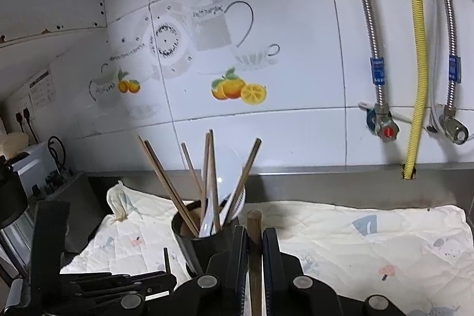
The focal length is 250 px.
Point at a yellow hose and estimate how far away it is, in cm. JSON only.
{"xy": [416, 4], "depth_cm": 22.0}
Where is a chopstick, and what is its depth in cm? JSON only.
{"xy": [256, 143], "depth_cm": 31.3}
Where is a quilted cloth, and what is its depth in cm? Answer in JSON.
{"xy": [414, 257], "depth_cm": 32.3}
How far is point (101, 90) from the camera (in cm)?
47.9
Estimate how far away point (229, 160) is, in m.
0.395
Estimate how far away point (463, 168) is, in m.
0.342
